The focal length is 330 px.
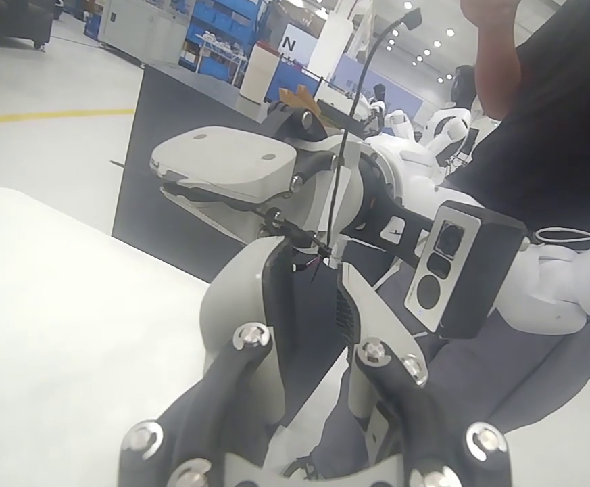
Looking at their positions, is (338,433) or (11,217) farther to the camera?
(338,433)

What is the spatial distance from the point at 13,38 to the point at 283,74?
3.767 meters

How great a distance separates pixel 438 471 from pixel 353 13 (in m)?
7.759

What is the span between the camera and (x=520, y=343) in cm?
46.7

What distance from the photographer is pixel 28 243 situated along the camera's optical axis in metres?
0.502

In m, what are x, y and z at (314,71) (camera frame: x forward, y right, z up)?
(6.244, 0.371, 3.205)

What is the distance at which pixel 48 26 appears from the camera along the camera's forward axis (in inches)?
143.34

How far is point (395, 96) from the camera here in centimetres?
606.4

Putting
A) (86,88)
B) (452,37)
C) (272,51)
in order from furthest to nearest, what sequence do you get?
(452,37), (86,88), (272,51)

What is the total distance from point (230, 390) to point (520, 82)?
2.216 ft

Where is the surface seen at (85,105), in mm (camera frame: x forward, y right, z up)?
(2924, -1802, 1187)

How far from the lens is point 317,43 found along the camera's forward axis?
6198mm

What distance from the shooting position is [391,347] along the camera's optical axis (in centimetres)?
9.1

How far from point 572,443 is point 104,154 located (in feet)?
12.270

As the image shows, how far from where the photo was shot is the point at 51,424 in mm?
311

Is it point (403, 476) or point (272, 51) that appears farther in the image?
point (272, 51)

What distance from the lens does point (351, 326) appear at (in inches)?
4.07

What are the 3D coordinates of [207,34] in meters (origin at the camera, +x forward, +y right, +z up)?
(5.811, -1.486, 3.567)

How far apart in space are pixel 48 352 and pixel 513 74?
780mm

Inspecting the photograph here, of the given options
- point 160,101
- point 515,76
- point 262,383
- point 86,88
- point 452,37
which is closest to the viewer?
point 262,383

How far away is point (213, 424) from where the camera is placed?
6.8 cm

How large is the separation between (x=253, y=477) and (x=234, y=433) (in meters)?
0.014

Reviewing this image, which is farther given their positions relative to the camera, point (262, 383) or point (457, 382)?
point (457, 382)
